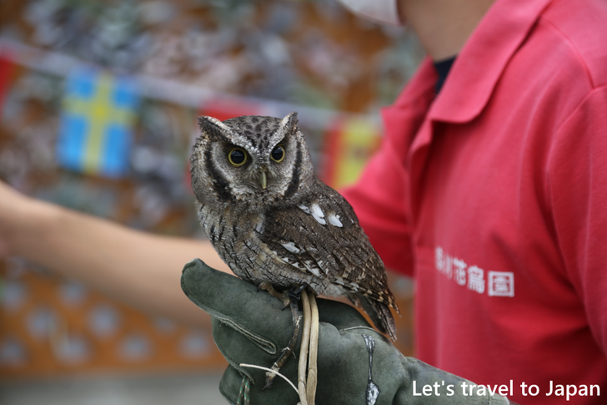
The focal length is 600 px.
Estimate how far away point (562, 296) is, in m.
0.50
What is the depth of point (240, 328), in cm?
40.9
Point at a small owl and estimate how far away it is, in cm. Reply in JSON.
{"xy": [283, 215], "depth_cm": 43.0}
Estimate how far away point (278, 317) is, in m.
0.41
